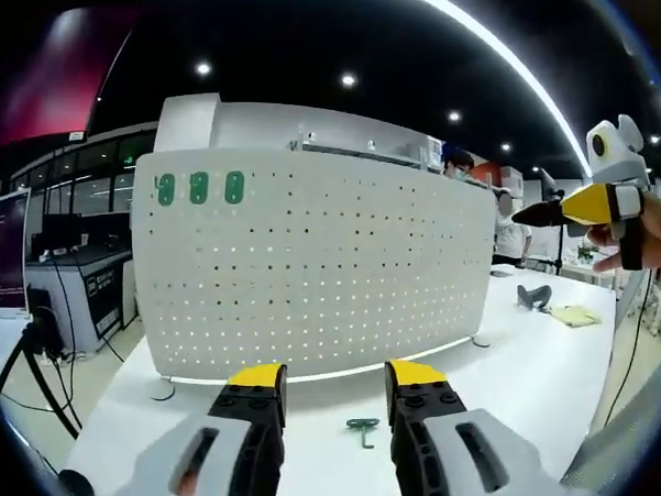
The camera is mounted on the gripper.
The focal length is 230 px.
| which nearer the point at [253, 419] or the point at [486, 261] | The point at [253, 419]. |
| the point at [515, 162] depth (from camera) | 358.6 cm. |
| farther from lens, the point at [354, 337] or the point at [262, 307] | The point at [354, 337]. |
| the point at [346, 286] depth (from camera) | 35.6 cm. |
| estimated depth of the point at [257, 197] | 30.1 cm. |
